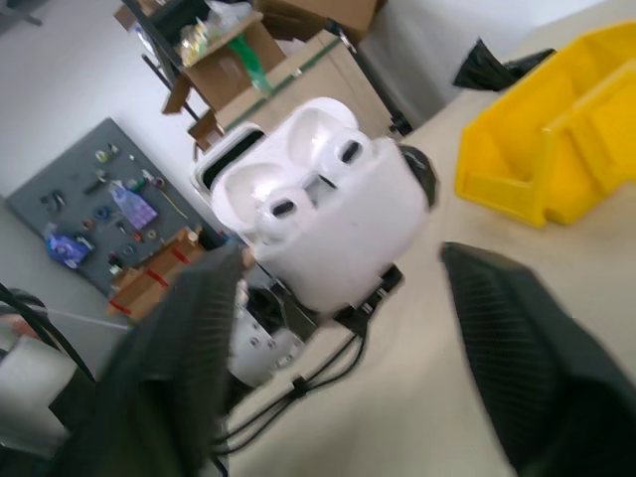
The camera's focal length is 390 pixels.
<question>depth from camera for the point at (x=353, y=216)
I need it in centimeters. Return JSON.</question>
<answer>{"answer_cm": 11.6}</answer>
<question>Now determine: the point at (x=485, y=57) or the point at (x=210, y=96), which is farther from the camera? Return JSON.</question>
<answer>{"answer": "point at (x=210, y=96)"}</answer>
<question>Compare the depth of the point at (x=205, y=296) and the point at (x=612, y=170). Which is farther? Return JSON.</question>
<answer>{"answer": "point at (x=612, y=170)"}</answer>
